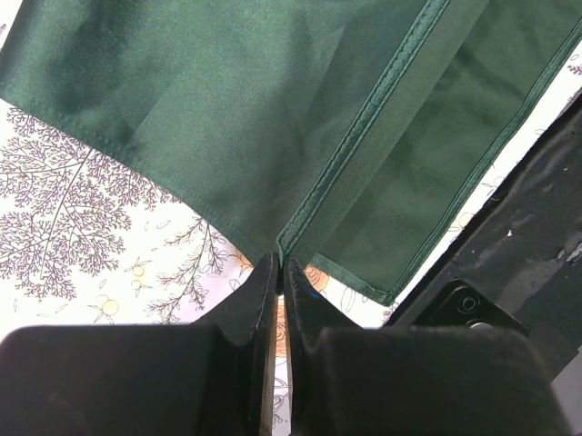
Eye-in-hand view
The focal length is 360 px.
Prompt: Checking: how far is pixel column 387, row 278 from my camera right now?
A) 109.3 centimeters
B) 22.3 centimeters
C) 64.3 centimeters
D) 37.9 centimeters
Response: B)

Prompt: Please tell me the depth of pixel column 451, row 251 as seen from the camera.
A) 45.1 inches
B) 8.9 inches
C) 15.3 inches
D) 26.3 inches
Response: B)

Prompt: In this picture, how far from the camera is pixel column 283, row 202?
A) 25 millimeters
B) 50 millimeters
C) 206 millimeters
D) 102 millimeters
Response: C)

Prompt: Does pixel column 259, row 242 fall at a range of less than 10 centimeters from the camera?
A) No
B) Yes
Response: A)

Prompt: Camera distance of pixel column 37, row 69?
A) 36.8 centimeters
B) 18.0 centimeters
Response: B)

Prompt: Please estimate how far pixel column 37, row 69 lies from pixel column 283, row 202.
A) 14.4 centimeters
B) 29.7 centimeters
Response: A)

